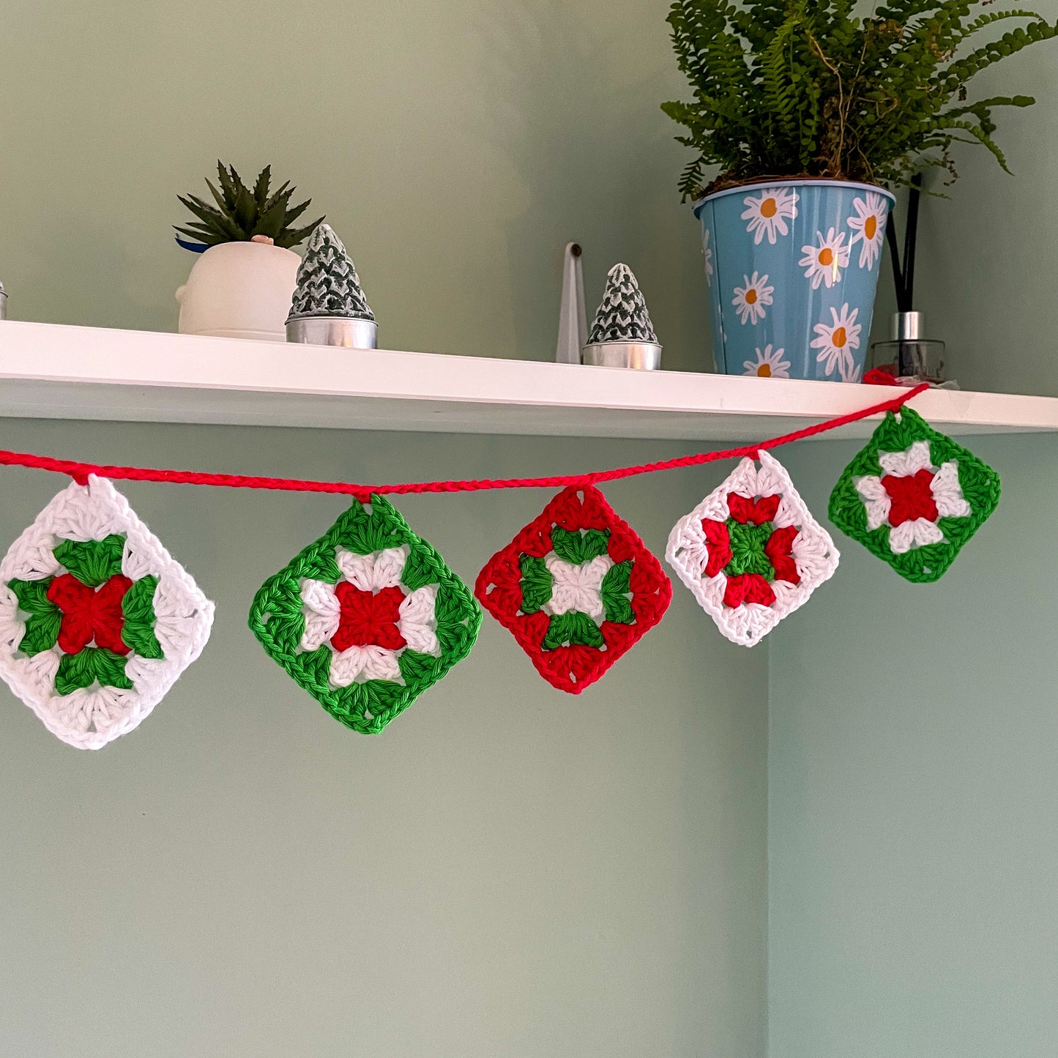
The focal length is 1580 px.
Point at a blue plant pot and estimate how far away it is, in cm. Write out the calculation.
Location: (794, 275)
Opposite edges: (781, 377), (804, 180)
Apparent size = √((804 − 781)² + (377 − 180)²) = 198 px
Actual size ≈ 10.3 cm
Depth = focal length × actual size / apparent size = 1580 × 10.3 / 198 = 82.2 cm
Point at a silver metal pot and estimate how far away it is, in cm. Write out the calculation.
Location: (333, 332)
Opposite edges: (287, 328), (378, 334)
Apparent size = √((378 − 287)² + (334 − 328)²) = 91 px
Actual size ≈ 3.8 cm
Depth = focal length × actual size / apparent size = 1580 × 3.8 / 91 = 66.0 cm
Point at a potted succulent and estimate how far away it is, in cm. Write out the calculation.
Location: (241, 259)
Opposite edges: (228, 335), (266, 166)
Apparent size = √((266 − 228)² + (335 − 166)²) = 173 px
Actual size ≈ 8.0 cm
Depth = focal length × actual size / apparent size = 1580 × 8.0 / 173 = 73.1 cm
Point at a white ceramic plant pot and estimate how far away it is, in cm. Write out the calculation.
Location: (239, 292)
Opposite edges: (180, 311), (296, 273)
Apparent size = √((296 − 180)² + (311 − 273)²) = 122 px
Actual size ≈ 5.6 cm
Depth = focal length × actual size / apparent size = 1580 × 5.6 / 122 = 72.5 cm
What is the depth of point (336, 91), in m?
0.859
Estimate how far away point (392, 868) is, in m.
0.914
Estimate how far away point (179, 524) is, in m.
0.840
